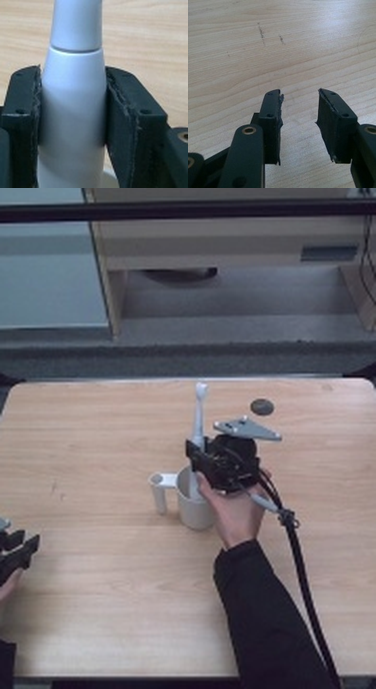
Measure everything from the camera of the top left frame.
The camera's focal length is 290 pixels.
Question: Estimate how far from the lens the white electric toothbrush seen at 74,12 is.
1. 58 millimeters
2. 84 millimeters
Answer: 2. 84 millimeters

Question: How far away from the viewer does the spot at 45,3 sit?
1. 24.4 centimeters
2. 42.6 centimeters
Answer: 2. 42.6 centimeters

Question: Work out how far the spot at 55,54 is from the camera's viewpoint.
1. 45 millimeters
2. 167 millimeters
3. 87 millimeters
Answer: 3. 87 millimeters

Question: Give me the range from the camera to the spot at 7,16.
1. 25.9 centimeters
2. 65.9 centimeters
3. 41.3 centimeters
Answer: 3. 41.3 centimeters

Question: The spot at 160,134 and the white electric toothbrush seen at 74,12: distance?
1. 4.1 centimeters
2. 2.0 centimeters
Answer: 1. 4.1 centimeters

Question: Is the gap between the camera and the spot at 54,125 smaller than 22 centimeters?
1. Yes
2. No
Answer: 1. Yes

